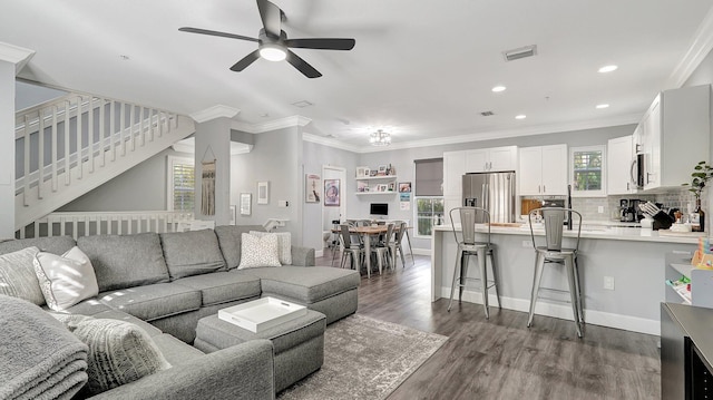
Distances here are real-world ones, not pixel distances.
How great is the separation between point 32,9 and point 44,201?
2.88m

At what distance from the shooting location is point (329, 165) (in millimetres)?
7832

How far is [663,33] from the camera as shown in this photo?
2.90m

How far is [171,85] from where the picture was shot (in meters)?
4.23

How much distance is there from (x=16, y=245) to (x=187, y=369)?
2424 mm

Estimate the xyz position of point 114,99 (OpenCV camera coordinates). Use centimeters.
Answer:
(-355, -147, 488)

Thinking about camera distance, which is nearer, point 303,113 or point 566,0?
point 566,0

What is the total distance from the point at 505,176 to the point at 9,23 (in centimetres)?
675

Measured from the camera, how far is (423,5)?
2516 mm

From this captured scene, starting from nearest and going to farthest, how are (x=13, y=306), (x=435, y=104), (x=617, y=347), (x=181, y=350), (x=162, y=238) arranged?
(x=13, y=306)
(x=181, y=350)
(x=617, y=347)
(x=162, y=238)
(x=435, y=104)

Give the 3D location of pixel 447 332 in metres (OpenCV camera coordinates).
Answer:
(0.84, 1.23, 3.08)

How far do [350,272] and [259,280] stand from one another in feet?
3.06

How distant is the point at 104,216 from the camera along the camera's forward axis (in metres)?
5.01

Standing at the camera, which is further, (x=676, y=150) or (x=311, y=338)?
(x=676, y=150)

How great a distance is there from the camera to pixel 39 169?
430 cm

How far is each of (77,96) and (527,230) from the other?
6.11 metres

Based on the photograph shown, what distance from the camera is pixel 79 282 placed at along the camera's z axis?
238cm

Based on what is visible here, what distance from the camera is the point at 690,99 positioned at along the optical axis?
2977mm

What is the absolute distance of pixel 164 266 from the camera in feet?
10.1

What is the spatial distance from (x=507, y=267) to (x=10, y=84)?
560 cm

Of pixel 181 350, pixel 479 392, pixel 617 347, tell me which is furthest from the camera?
pixel 617 347

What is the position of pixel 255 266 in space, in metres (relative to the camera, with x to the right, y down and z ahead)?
(-1.10, 0.73, 3.62)

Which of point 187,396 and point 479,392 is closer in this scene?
point 187,396
